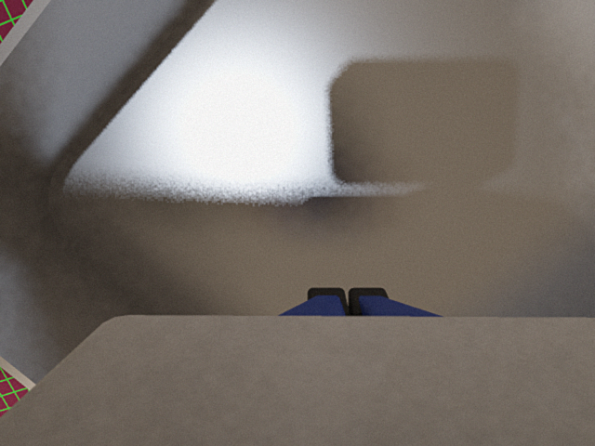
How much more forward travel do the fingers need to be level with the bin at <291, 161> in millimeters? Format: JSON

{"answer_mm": 76}

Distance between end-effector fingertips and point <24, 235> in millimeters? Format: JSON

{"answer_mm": 145}

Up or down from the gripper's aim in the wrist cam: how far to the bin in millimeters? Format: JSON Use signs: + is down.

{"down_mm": -34}

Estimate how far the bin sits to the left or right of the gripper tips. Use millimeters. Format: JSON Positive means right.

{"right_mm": -19}

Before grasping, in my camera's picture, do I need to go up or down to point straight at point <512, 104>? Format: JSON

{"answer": "up"}

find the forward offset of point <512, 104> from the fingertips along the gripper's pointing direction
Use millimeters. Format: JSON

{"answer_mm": 76}

